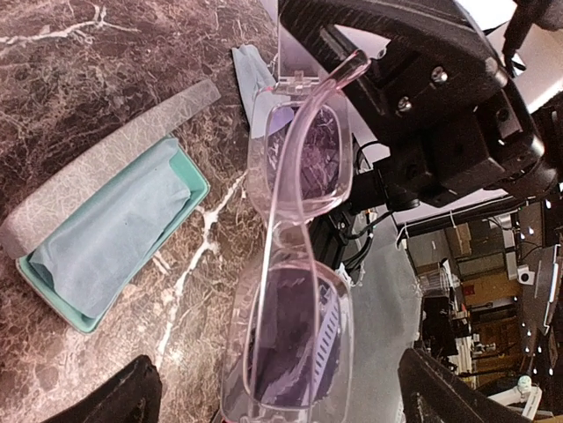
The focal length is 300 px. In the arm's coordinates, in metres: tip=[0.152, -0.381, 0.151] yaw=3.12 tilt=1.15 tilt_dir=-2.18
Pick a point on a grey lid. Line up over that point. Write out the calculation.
Grey lid: pixel (57, 198)
Going straight down, the gripper lands at: (119, 350)
Gap right in the image ≈ -0.071 m
Gap up in the image ≈ 0.056 m
Image right, in the arm's axes = (cos(yaw), sin(yaw)) = (cos(3.12), sin(3.12)) = (-1.000, 0.022)
Image up, in the arm's axes = (-sin(yaw), cos(yaw)) = (-0.022, -1.000)
Move = gap right · image right + gap up · image up = -0.071 · (-1.000, 0.022) + 0.056 · (-0.022, -1.000) = (0.070, -0.058) m
Target = tip + move = (0.152, -0.381) + (0.070, -0.058) = (0.222, -0.439) m
Length of the move = √(0.070² + (-0.058)²) = 0.091 m
Lined up already (within 0.02 m)? 0.091 ≥ 0.02, so no
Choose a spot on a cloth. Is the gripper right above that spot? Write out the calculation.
Cloth: pixel (89, 259)
Going straight down, the gripper lands at: (119, 350)
Gap right in the image ≈ -0.032 m
Gap up in the image ≈ 0.055 m
Image right, in the arm's axes = (cos(yaw), sin(yaw)) = (cos(3.12), sin(3.12)) = (-1.000, 0.022)
Image up, in the arm's axes = (-sin(yaw), cos(yaw)) = (-0.022, -1.000)
Move = gap right · image right + gap up · image up = -0.032 · (-1.000, 0.022) + 0.055 · (-0.022, -1.000) = (0.031, -0.056) m
Target = tip + move = (0.152, -0.381) + (0.031, -0.056) = (0.183, -0.437) m
Length of the move = √(0.031² + (-0.056)²) = 0.064 m
Lined up (within 0.02 m)? 0.064 ≥ 0.02, so no
